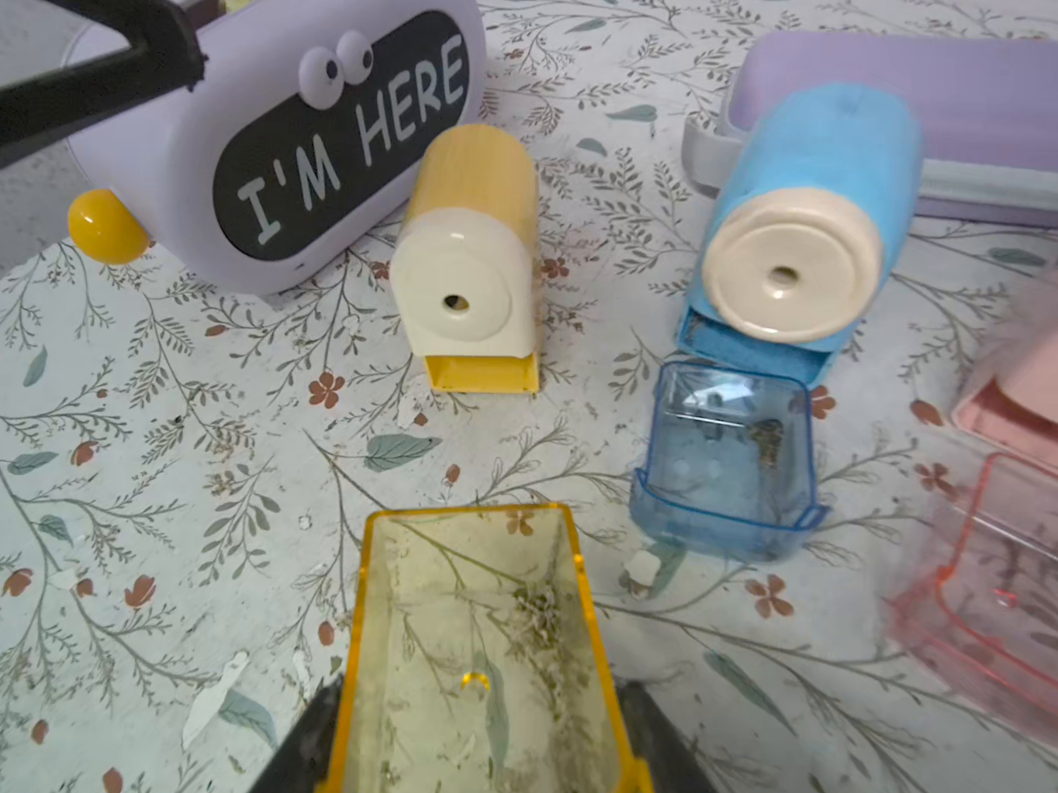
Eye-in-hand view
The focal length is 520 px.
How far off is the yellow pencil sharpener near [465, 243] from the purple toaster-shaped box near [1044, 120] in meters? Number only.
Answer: 0.252
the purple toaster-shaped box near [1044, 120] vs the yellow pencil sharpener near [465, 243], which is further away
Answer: purple toaster-shaped box
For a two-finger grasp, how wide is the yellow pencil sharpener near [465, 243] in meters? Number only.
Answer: 0.045
